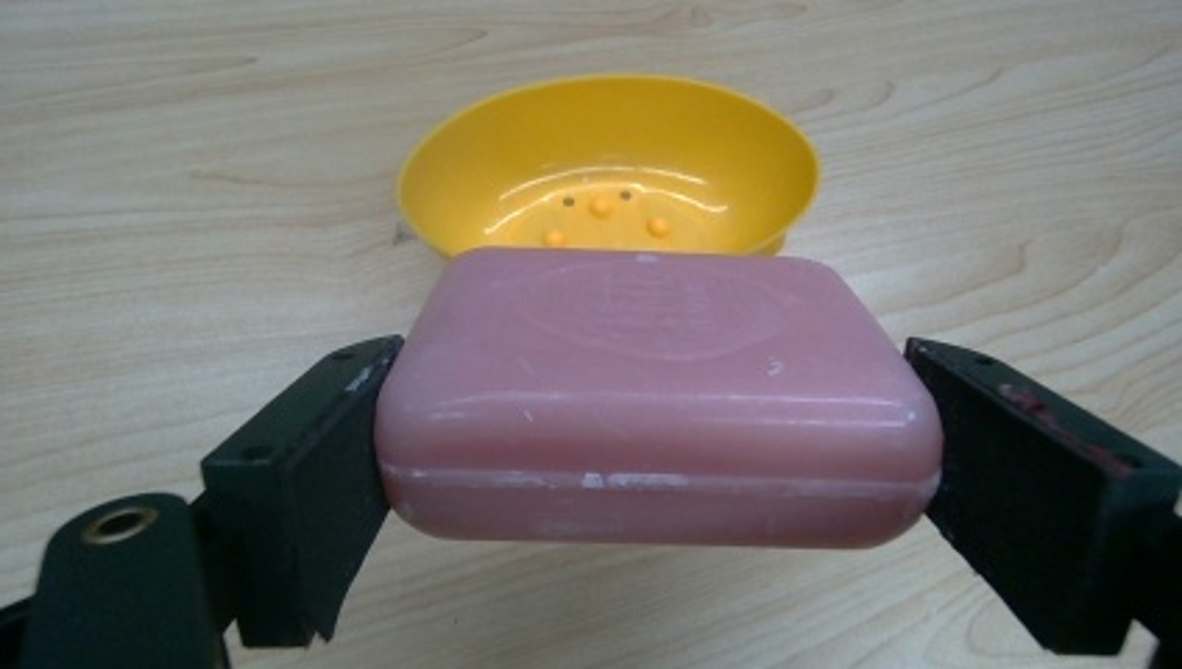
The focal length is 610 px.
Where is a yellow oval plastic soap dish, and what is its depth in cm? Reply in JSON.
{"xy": [609, 168], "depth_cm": 21.2}
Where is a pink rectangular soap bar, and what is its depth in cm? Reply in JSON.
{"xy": [656, 400], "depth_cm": 7.3}
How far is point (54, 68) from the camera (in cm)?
24.1
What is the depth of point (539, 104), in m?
0.19
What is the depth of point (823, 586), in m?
0.19
